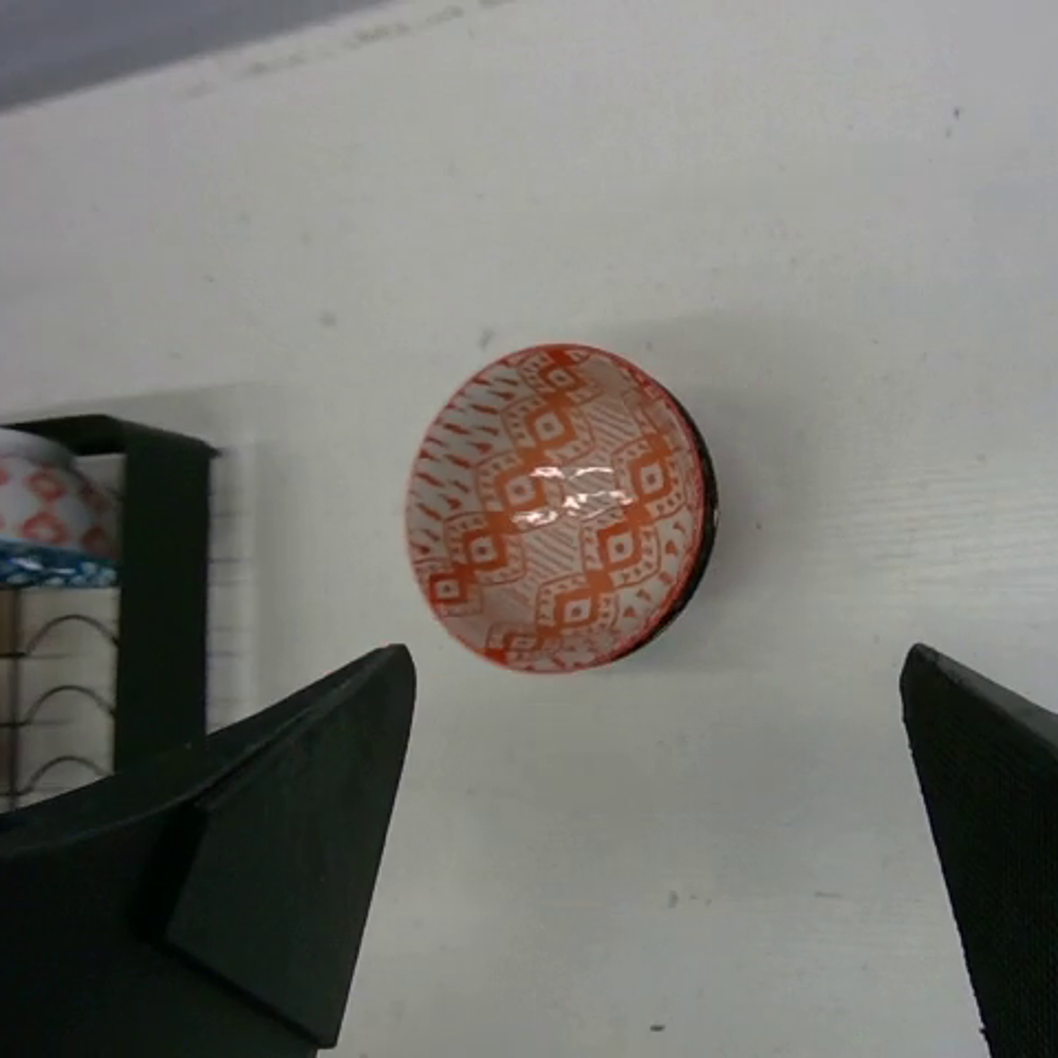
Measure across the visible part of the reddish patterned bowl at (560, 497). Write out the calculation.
Real size ~ 11.7 cm
Edges: (445, 625), (674, 396)
Size in pixels = sqrt((674 - 445)**2 + (625 - 396)**2) = 324 px
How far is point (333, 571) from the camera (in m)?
0.412
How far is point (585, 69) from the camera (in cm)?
39.4
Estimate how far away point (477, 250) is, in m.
0.403
